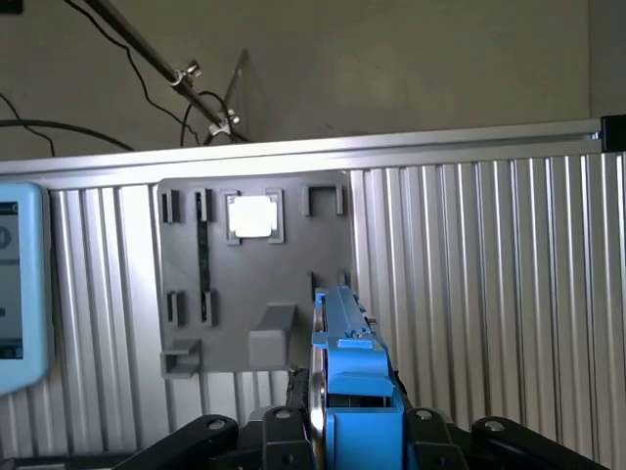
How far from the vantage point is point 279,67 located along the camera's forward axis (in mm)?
1249

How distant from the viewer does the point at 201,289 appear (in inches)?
15.69

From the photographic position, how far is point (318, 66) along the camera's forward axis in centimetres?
124.9

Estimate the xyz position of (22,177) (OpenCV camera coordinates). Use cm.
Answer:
(-32.7, -7.0, 43.1)

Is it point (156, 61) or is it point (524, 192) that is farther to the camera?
point (156, 61)

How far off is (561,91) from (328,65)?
0.768 m

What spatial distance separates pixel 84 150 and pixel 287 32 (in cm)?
77.2

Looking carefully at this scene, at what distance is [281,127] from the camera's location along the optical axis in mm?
1250

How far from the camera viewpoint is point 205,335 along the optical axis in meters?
0.427

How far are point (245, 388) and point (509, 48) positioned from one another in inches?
52.87

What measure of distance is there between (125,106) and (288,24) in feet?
1.956

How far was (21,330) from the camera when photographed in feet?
1.302

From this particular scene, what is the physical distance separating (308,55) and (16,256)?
109.4 centimetres

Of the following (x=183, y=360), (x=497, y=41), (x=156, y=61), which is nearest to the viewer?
(x=183, y=360)

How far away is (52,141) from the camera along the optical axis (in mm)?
1264

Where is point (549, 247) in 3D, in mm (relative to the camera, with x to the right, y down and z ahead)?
(266, 9, 429)

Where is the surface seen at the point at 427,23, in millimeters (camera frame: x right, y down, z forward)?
(378, -708, 1248)

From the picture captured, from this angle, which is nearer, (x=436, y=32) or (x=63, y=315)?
(x=63, y=315)

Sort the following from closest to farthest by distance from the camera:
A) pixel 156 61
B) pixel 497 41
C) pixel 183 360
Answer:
pixel 183 360
pixel 156 61
pixel 497 41

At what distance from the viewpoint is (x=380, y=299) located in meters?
0.429

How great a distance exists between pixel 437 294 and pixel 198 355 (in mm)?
272

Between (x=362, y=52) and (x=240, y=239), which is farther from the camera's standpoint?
(x=362, y=52)

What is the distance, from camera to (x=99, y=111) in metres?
1.261
